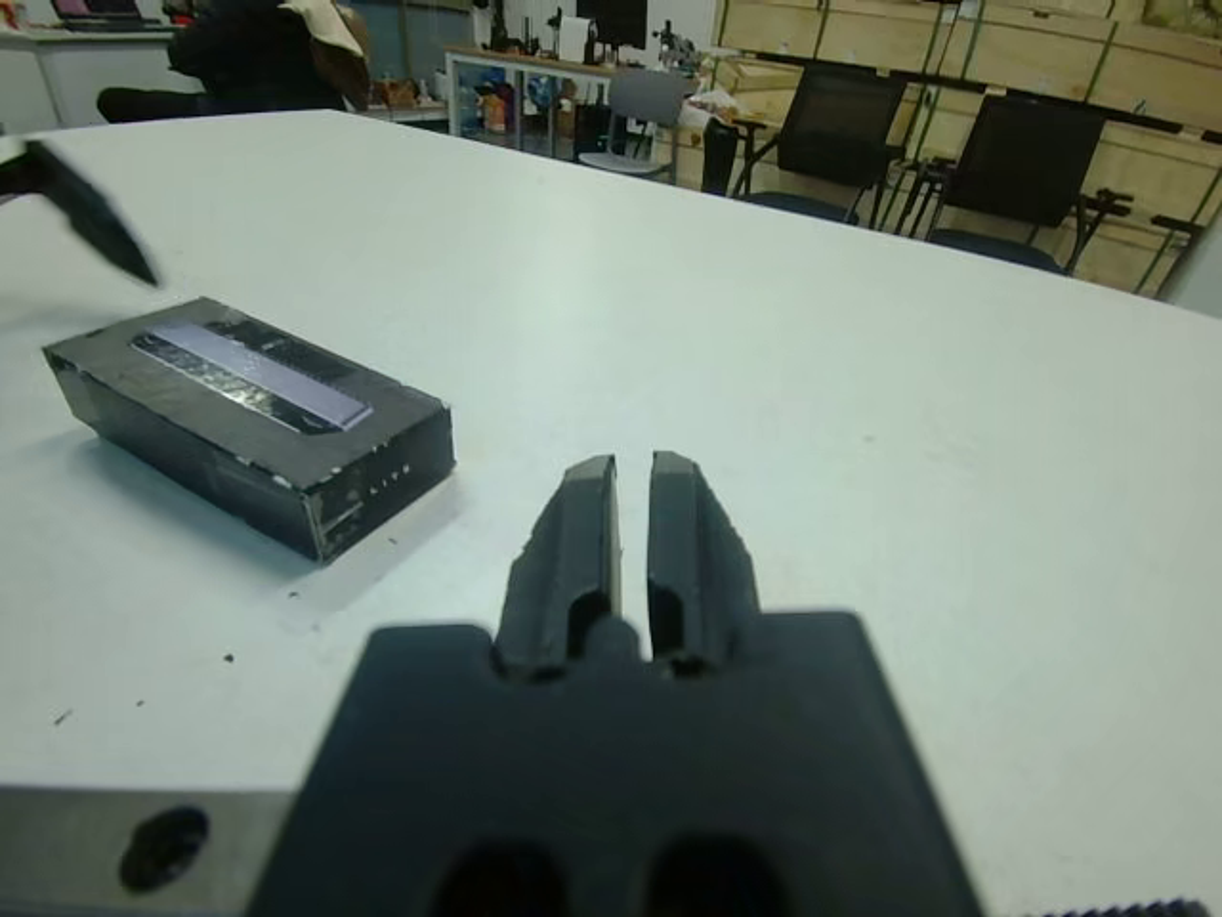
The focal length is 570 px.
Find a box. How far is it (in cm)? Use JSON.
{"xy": [251, 419], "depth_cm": 15.9}
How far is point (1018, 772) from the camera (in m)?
0.128
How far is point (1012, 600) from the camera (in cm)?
17.2
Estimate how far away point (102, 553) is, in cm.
14.7
